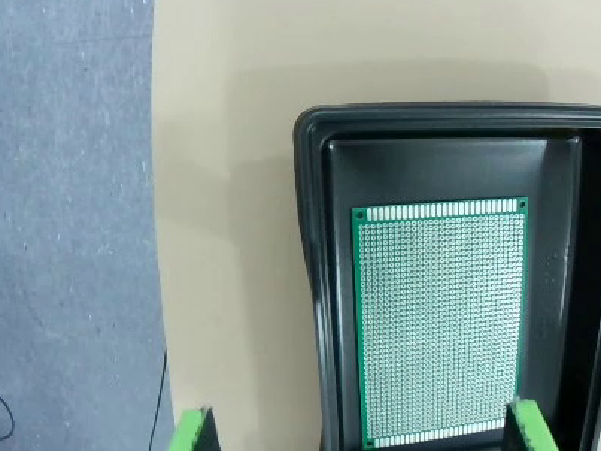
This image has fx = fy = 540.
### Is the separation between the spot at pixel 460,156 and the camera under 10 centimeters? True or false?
False

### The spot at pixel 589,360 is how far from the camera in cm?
21.8

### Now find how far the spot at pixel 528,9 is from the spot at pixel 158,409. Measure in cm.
121.7

